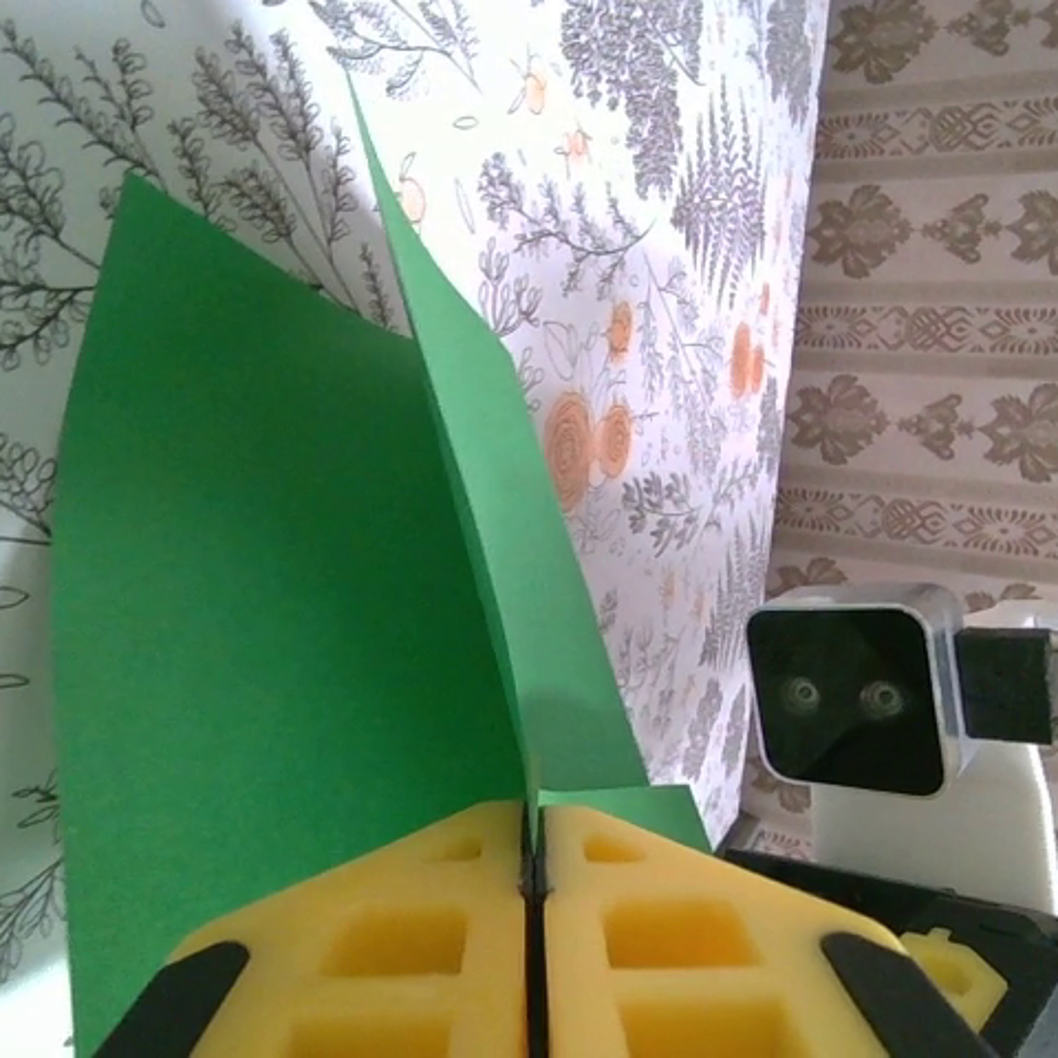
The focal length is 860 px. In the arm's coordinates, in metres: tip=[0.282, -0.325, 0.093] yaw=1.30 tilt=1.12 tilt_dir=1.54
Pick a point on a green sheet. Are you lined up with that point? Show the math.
Green sheet: pixel (325, 627)
Spot straight below the gripper: (87, 718)
Gap right in the picture ~ 0.041 m
Gap up in the picture ~ 0.003 m
Picture right, in the arm's axes = (cos(yaw), sin(yaw)) = (cos(1.30), sin(1.30)) = (0.267, 0.964)
Picture up, in the arm's axes = (-sin(yaw), cos(yaw)) = (-0.964, 0.267)
Move = gap right * picture right + gap up * picture up = 0.041 * (0.267, 0.964) + 0.003 * (-0.964, 0.267) = (0.008, 0.040) m
Goal = tip + move = (0.282, -0.325) + (0.008, 0.040) = (0.290, -0.285) m
Distance to move = sqrt(0.008**2 + 0.040**2) = 0.041 m
Lined up (within 0.02 m)? 0.041 >= 0.02, so no
